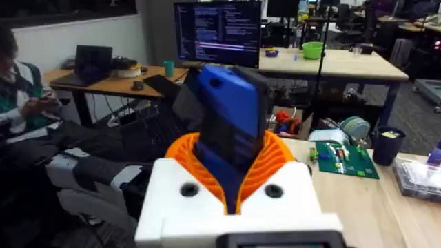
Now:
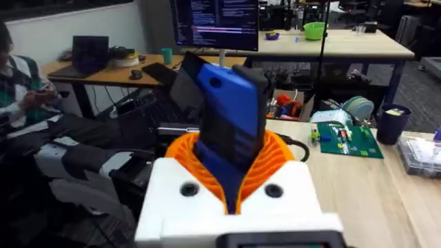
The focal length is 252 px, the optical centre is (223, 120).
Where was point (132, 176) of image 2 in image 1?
[142, 189]
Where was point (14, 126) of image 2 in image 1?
[13, 131]
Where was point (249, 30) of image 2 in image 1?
[250, 48]
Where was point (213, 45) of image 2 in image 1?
[215, 61]
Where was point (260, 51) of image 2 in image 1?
[260, 67]
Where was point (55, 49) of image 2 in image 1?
[58, 57]
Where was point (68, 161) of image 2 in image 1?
[79, 172]
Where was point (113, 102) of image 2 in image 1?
[111, 111]
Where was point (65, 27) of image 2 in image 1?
[68, 36]
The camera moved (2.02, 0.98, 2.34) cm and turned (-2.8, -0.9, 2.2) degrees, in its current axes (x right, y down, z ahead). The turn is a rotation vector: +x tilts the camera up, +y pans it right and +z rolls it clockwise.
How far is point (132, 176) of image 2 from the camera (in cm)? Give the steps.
Match in image 1: (142, 189)
Lens distortion: small
With the camera's turn undone = (142, 189) rotated by (2.8, 0.9, -2.2) degrees = (150, 179)
Shift in x = 150 - 132 = 18 px
Pixels from centre = 150 - 223 = -73 px
Depth = (focal length * move right - pixels from centre * move ahead) / shift = (252 * 2.02 - (-73) * 2.34) / 18 = (509.04 - (-170.82)) / 18 = 679.86 / 18 = 37.8 cm
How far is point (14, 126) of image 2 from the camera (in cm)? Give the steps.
Match in image 1: (13, 131)
Lens distortion: small
With the camera's turn undone = (13, 131) rotated by (2.8, 0.9, -2.2) degrees = (20, 126)
Shift in x = 20 - 14 = 6 px, too small to triangulate
Depth: about 146.9 cm
